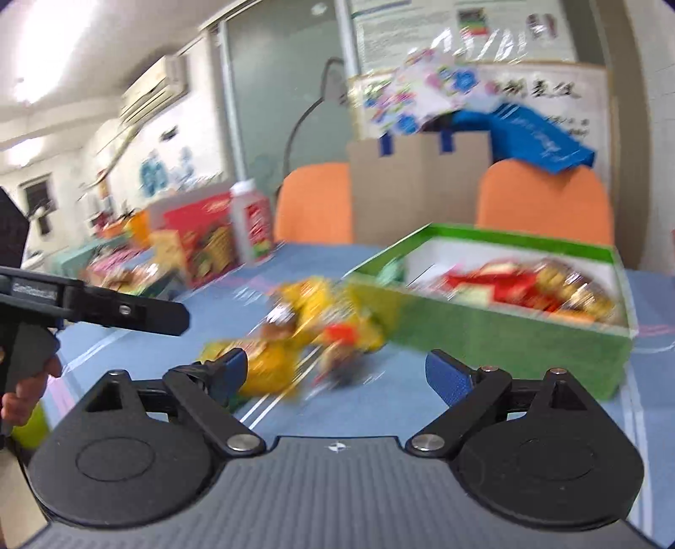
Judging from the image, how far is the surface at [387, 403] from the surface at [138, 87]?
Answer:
Around 2.26 meters
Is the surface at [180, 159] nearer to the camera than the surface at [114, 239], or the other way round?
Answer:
The surface at [180, 159]
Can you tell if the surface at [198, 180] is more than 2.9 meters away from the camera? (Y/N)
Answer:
N
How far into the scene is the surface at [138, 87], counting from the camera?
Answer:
Around 1.47 meters
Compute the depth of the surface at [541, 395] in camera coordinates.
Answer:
Around 0.07 meters
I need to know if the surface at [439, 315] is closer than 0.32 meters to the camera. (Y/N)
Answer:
Y
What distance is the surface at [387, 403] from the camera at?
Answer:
Around 0.23 meters
